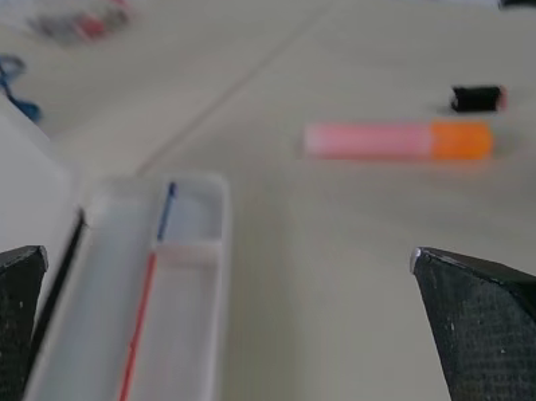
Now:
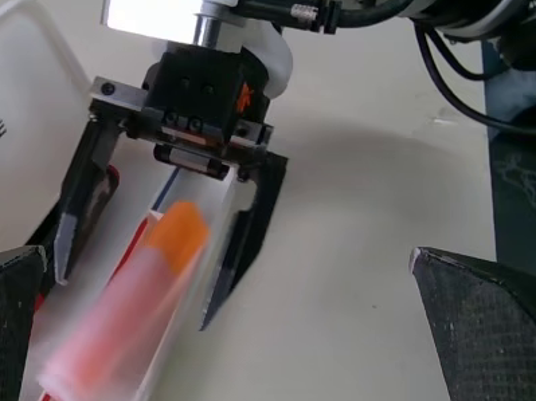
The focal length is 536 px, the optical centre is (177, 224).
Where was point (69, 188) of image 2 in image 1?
moved
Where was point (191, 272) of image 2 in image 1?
out of view
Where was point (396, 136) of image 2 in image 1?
out of view
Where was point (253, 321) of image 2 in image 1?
out of view
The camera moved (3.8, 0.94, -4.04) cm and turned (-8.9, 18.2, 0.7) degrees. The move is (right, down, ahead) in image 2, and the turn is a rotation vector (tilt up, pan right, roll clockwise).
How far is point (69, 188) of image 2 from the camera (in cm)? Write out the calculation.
Match in image 1: it moved, so can't triangulate
Depth ≈ 24.8 cm
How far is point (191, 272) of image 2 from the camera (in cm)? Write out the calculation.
Match in image 1: out of view, so can't triangulate
Depth ≈ 27.6 cm
